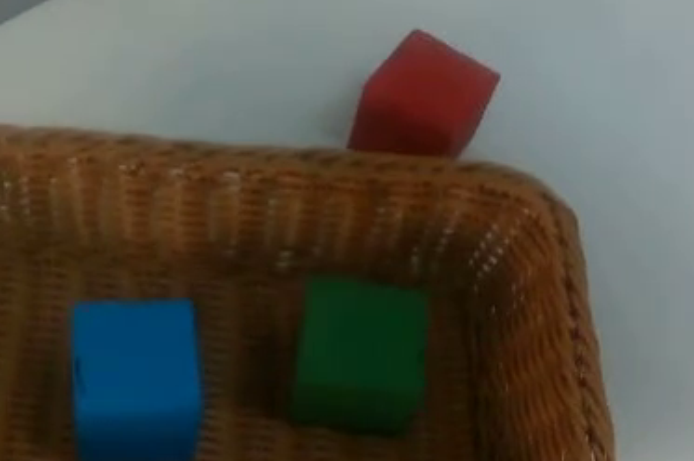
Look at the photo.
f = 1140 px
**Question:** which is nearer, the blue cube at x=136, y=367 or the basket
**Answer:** the blue cube

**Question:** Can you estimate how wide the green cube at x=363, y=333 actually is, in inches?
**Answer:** 2.0 inches

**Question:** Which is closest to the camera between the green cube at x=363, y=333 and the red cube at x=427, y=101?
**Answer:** the green cube

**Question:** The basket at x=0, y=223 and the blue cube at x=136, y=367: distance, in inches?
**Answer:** 4.5 inches

